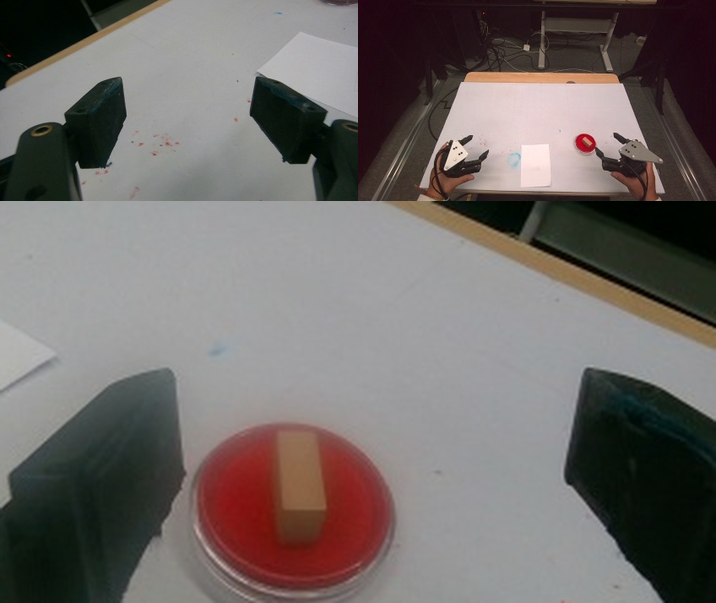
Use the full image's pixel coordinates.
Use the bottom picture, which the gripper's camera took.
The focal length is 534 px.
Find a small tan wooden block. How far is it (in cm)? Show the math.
Pixel: (300, 486)
Edge pixels: (299, 429), (302, 541)
Apparent size = sqrt((302 - 299)**2 + (541 - 429)**2) = 112 px
Actual size ~ 4.0 cm
Distance = focal length * actual size / apparent size = 534 * 4.0 / 112 = 19.1 cm
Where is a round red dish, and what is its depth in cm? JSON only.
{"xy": [236, 536], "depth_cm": 18.7}
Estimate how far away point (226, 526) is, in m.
0.190
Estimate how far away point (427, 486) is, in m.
0.243
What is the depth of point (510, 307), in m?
0.384
